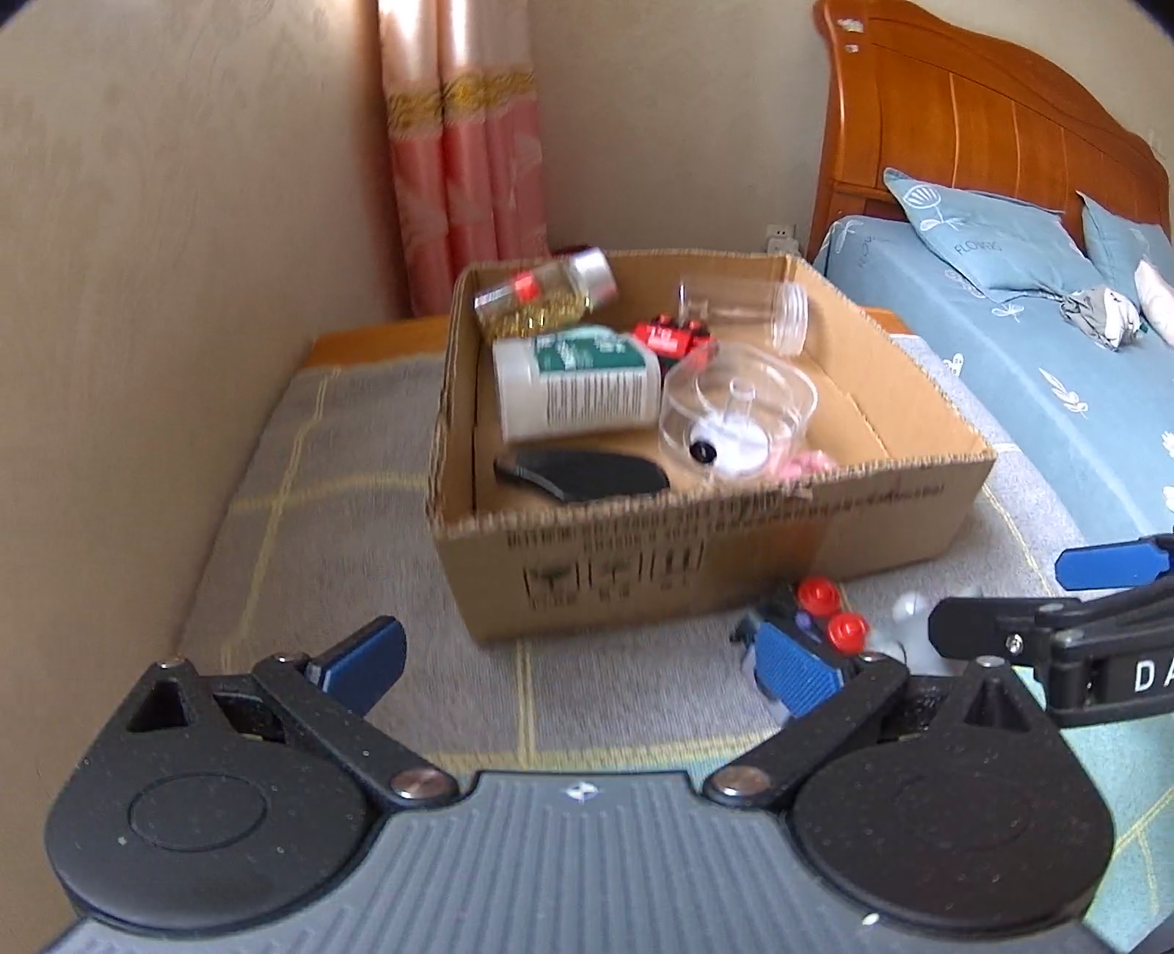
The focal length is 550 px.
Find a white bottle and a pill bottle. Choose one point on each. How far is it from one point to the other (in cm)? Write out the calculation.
White bottle: pixel (585, 379), depth ~ 26.6 cm
Pill bottle: pixel (548, 296), depth ~ 33.8 cm
Gap in the image plane ~ 7.5 cm
Depth gap = 33.8 - 26.6 = 7.2 cm
Straight-line distance = sqrt(gap in the image plane**2 + depth gap**2) = sqrt(7.5**2 + 7.2**2) = 10.4 cm
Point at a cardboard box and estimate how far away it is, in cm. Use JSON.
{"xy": [532, 564], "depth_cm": 19.4}
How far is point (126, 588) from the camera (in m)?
0.193
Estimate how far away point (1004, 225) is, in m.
0.919
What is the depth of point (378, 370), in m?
0.384
